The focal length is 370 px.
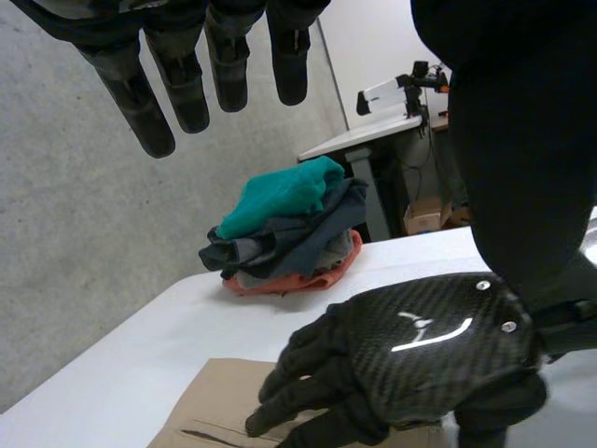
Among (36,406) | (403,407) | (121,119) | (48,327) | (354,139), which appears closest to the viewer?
(403,407)

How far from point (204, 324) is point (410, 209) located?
5.696 feet

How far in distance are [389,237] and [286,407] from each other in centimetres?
164.8

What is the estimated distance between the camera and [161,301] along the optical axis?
815 mm

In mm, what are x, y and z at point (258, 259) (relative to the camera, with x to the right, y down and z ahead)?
(-62, 49, 564)

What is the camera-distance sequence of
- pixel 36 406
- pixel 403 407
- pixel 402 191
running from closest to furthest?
pixel 403 407
pixel 36 406
pixel 402 191

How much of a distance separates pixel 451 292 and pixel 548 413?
0.522ft

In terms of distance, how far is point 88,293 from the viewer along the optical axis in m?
0.71

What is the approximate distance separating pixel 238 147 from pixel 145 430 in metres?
1.04

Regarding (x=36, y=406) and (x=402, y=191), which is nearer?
(x=36, y=406)

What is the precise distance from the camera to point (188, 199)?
1.02 meters

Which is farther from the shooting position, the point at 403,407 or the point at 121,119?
the point at 121,119

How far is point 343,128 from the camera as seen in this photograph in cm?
265.0

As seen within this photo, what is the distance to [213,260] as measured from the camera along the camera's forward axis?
0.64 meters

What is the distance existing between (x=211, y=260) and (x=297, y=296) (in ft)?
0.54

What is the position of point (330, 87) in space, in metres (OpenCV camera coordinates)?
(0.211, -0.946, 2.470)

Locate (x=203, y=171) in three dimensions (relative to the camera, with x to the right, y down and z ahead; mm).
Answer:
(-289, -169, 1106)

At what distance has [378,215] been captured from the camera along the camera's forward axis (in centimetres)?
176.8

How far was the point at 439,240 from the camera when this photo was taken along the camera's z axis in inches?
25.16

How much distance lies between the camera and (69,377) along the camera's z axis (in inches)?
23.42

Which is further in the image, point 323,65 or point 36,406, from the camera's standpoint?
point 323,65

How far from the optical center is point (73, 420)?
46.4cm

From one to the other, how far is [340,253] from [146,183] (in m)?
0.55
